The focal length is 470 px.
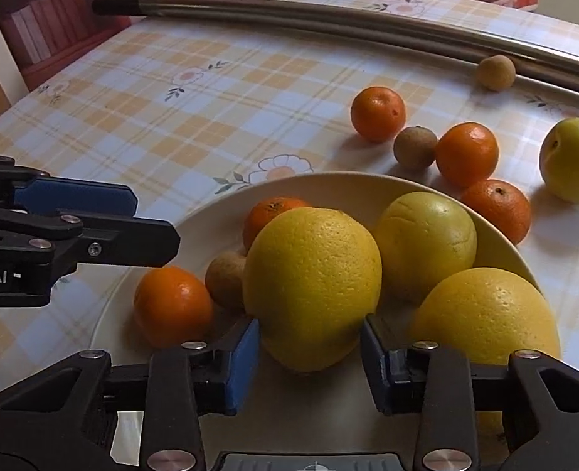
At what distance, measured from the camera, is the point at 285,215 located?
0.505 ft

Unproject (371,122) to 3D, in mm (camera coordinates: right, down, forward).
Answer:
(49, -68, 277)

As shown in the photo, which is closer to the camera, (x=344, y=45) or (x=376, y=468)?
(x=376, y=468)

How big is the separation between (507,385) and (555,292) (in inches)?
5.58

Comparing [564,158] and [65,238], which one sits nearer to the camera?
[65,238]

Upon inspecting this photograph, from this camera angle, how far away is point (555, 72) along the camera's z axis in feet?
0.95

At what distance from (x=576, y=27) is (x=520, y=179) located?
0.859ft

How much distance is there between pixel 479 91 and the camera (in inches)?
12.42

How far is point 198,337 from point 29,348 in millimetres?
114

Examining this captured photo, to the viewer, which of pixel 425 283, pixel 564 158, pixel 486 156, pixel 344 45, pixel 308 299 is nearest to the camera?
pixel 308 299

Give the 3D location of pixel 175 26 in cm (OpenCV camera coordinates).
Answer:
(-13.3, -23.8, 49.0)

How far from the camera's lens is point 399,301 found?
0.20 metres

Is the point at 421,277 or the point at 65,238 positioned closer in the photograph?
the point at 65,238

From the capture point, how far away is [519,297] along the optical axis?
14.1 cm

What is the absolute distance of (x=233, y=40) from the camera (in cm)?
43.6

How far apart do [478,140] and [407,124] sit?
0.07 m

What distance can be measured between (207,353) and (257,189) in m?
0.15

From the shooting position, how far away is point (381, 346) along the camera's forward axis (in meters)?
0.11

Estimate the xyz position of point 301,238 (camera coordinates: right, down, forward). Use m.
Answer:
(0.004, 0.001, 0.143)

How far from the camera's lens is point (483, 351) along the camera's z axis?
0.446 feet

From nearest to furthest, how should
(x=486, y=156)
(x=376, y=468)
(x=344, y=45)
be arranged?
(x=376, y=468)
(x=486, y=156)
(x=344, y=45)

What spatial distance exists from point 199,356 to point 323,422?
3.77 inches

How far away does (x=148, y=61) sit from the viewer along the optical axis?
1.447 feet
